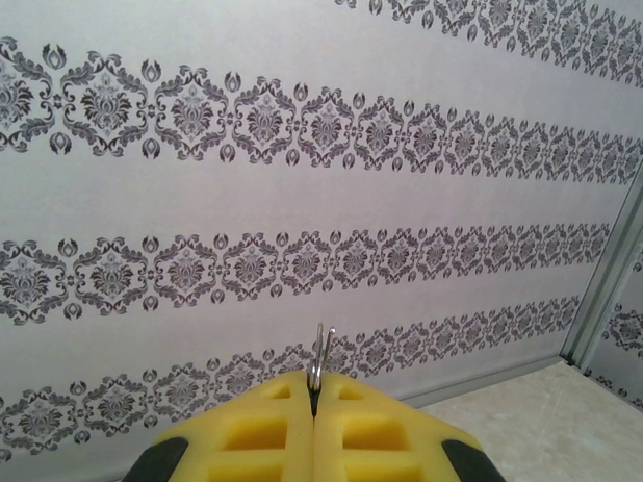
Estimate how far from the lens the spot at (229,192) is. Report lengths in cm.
35.3 centimeters

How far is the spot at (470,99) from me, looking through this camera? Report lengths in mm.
443 millimeters

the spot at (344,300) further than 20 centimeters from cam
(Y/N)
Y

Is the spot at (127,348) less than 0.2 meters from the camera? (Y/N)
N

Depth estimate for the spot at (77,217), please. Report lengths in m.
0.302 meters

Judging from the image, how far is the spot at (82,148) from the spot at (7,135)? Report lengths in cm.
4.4 centimeters

